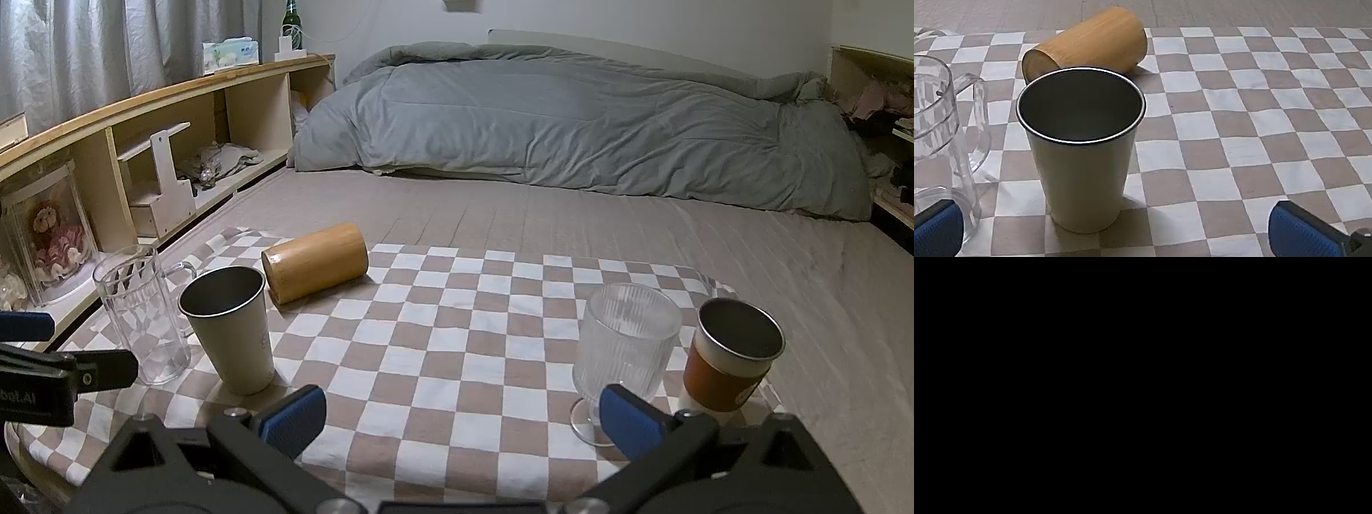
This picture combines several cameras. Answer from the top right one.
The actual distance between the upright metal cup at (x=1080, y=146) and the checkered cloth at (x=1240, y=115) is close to 9.3 inches.
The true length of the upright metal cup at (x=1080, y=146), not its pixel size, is 4.5 inches.
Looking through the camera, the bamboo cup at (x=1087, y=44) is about 17.6 inches away.
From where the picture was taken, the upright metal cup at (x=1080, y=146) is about 10.8 inches away.
